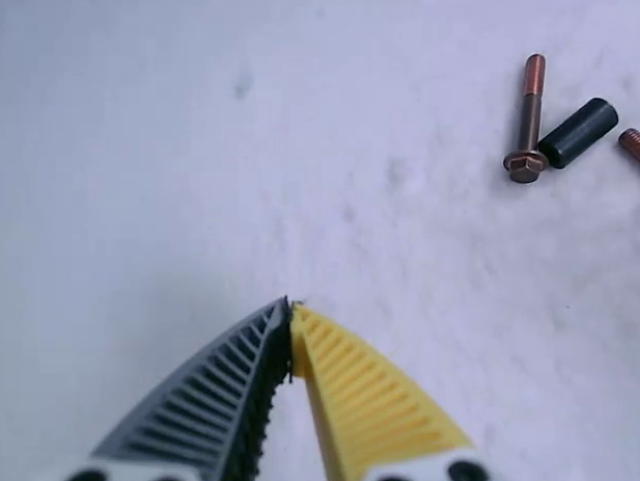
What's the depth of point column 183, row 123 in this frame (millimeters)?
290mm
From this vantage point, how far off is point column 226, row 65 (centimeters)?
29.3cm
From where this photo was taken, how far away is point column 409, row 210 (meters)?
0.243m
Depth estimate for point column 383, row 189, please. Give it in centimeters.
24.9cm
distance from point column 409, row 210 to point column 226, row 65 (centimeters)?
14.9cm
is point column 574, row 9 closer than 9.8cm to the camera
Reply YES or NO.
NO
